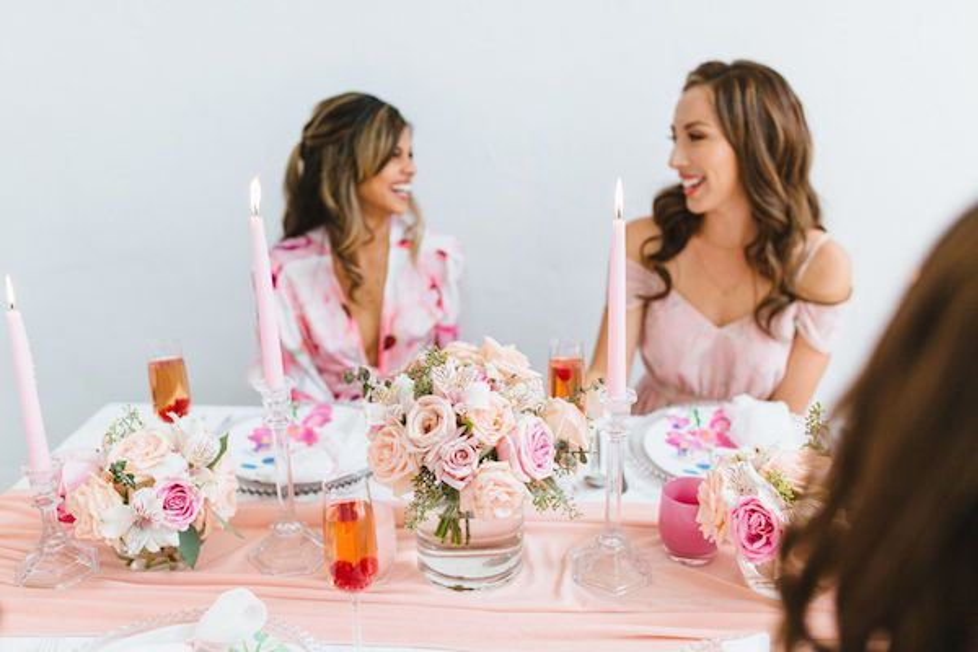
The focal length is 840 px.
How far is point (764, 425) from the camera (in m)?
1.499
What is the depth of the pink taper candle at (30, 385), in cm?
113.7
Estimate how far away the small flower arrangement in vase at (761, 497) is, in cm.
108.9
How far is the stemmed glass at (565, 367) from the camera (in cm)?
144.6
